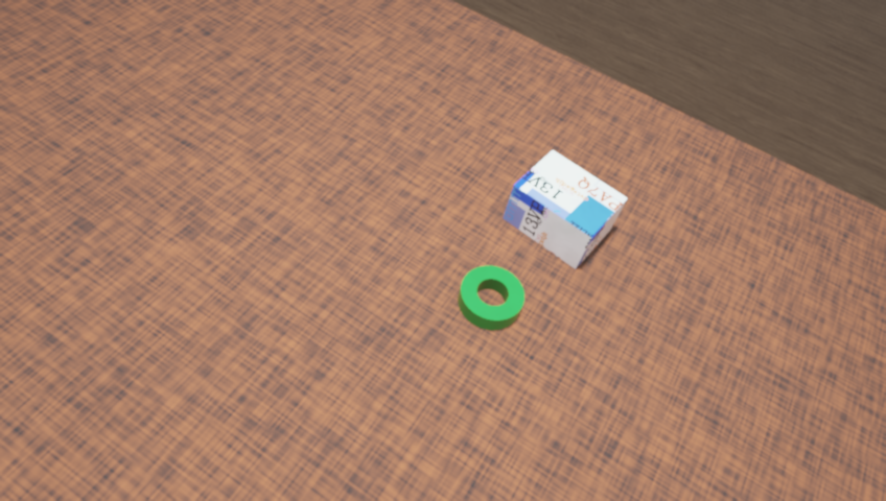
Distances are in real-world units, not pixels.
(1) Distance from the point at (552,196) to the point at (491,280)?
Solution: 111 millimetres
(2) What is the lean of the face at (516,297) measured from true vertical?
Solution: 90 degrees
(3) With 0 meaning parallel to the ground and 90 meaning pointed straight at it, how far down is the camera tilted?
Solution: 53 degrees
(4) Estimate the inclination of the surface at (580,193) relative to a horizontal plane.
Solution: 0 degrees
